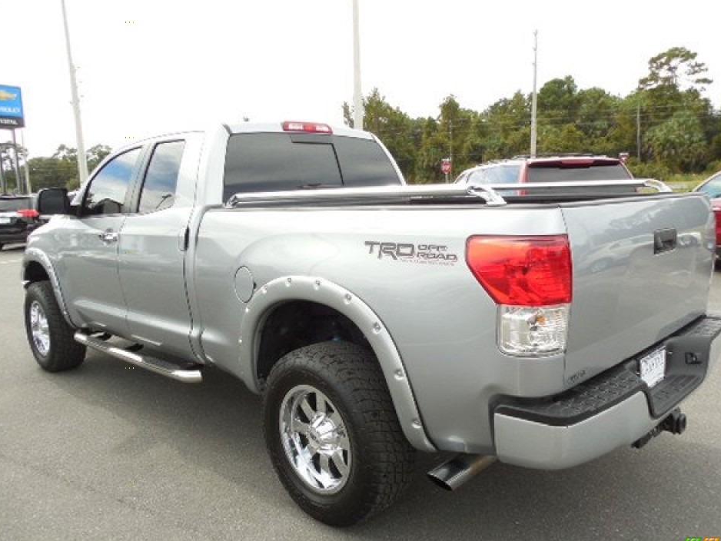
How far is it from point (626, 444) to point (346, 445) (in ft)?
3.75

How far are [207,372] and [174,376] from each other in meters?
1.58

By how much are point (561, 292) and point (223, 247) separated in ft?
5.87

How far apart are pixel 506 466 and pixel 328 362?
4.50ft

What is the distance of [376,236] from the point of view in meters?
2.30

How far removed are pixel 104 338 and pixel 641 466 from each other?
4088 mm

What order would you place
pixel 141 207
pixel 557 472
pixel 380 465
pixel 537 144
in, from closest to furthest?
1. pixel 380 465
2. pixel 557 472
3. pixel 141 207
4. pixel 537 144

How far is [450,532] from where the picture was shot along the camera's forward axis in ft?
8.41

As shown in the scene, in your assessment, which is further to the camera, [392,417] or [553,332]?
[392,417]

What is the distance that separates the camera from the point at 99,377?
4.91 m

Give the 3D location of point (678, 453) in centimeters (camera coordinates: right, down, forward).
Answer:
(182, 105, 321)

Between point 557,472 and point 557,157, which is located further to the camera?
point 557,157

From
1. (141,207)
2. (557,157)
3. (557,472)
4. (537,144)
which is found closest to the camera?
(557,472)

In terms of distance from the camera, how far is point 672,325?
2637mm

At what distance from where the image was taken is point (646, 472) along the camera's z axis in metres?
3.01

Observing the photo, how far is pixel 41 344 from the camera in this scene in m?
5.13

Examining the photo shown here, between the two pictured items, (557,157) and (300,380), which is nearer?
(300,380)

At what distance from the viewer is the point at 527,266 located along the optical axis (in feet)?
6.27

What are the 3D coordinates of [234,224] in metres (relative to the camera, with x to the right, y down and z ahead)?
(-0.66, -0.24, 2.97)

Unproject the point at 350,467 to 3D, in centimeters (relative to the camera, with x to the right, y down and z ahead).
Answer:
(-4, 85, 243)

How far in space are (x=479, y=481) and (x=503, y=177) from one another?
19.6 ft

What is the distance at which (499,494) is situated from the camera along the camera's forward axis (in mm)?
2873

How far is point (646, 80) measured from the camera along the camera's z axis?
226 ft
